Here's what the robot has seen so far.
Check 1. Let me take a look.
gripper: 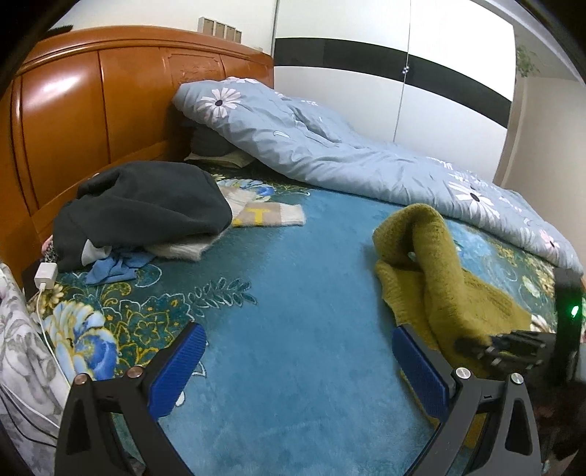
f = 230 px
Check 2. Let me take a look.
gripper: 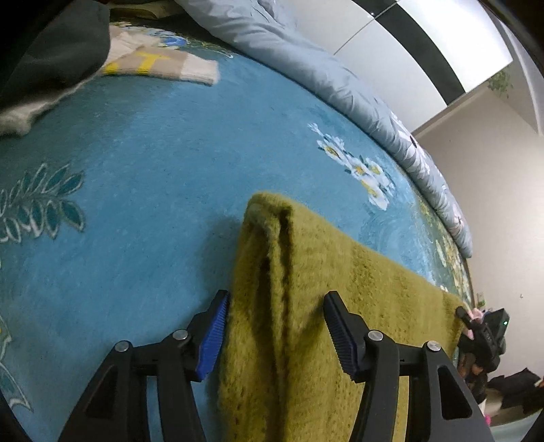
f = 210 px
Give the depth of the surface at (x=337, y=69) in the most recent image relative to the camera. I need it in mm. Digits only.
421
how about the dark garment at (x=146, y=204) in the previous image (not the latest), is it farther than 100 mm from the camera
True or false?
true
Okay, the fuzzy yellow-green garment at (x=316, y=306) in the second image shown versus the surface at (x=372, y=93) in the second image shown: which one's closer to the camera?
fuzzy yellow-green garment at (x=316, y=306) in the second image shown
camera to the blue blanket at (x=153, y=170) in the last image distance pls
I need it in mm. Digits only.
120
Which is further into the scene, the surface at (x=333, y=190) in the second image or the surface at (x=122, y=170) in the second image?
surface at (x=333, y=190) in the second image
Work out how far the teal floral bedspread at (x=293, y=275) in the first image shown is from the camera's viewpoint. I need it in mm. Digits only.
346
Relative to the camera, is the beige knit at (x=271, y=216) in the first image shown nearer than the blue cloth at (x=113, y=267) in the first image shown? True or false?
false
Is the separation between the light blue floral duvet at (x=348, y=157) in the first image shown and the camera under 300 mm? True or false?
false
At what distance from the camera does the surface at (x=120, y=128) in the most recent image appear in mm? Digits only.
114
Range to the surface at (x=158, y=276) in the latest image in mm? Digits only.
99
